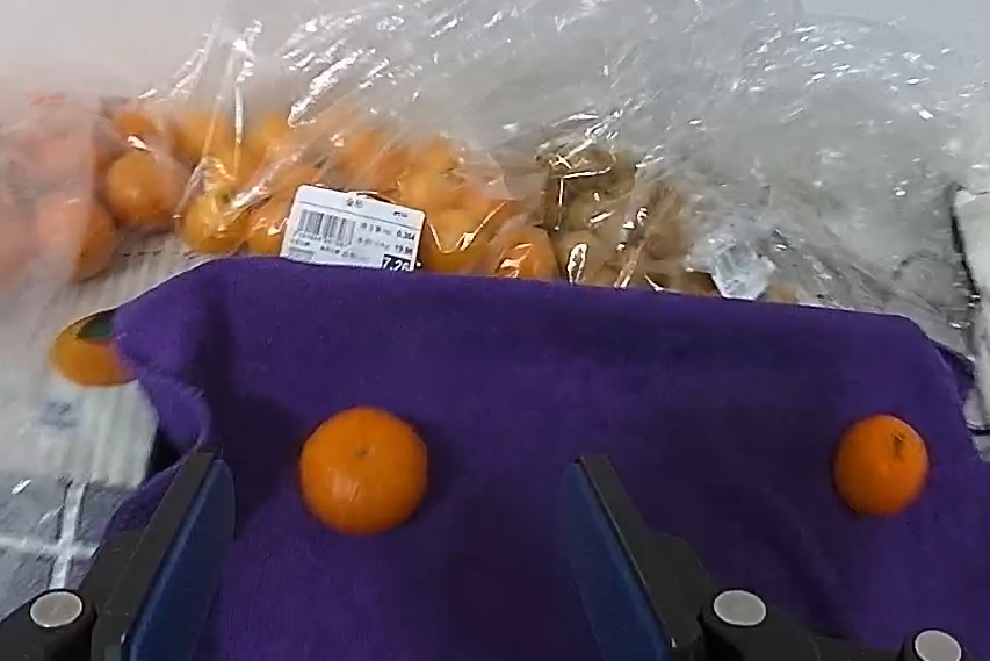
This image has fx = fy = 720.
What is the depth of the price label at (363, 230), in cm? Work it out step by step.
Real size ≈ 5.8 cm
Edges: (286, 221), (422, 238)
Size in pixels = √((422 − 286)² + (238 − 221)²) = 137 px
Depth = focal length × real size ÷ size in pixels = 720 × 5.8 ÷ 137 = 30.5 cm
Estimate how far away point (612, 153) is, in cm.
32.7
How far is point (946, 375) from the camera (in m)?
0.261
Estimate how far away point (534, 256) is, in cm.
30.9
